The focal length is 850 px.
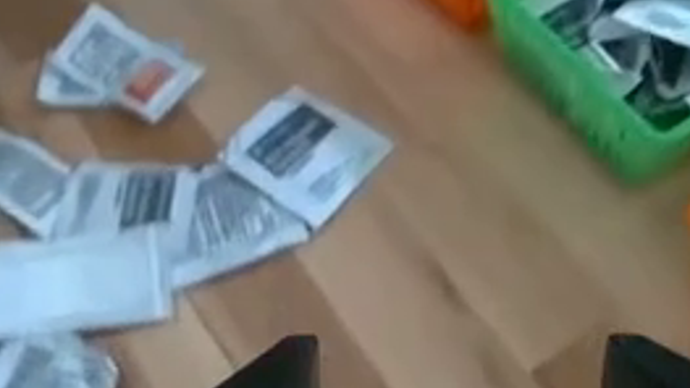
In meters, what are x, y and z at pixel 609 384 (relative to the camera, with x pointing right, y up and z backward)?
(0.032, -0.023, -0.101)

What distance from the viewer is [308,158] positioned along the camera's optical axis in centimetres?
35.6

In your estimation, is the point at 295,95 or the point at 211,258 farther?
the point at 295,95

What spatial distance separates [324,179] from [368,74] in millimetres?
58

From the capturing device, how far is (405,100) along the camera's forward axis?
37.0 centimetres

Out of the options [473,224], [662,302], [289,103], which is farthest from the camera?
[289,103]

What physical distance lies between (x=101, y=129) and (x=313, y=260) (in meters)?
0.117

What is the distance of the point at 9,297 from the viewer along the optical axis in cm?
33.4

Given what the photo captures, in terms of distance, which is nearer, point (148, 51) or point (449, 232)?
point (449, 232)

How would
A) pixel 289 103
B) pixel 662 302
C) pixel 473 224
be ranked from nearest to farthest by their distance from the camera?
pixel 662 302 → pixel 473 224 → pixel 289 103

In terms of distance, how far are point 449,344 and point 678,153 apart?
0.362 feet

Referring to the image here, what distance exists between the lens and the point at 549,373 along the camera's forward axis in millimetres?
301

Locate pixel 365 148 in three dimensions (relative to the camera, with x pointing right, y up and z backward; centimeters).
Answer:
(1.0, 1.9, -35.7)

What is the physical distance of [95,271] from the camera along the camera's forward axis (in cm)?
33.9

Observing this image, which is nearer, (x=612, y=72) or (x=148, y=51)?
(x=612, y=72)

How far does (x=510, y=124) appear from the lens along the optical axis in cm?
35.8

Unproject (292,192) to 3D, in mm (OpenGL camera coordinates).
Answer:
(-21, 0, -348)

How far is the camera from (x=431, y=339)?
12.32 inches

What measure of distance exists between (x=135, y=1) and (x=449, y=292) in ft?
0.698

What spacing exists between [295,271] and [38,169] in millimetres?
123

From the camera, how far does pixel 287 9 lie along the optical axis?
0.404 m

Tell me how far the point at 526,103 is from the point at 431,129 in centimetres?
4.3

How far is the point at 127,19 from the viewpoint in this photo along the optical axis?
1.343 ft
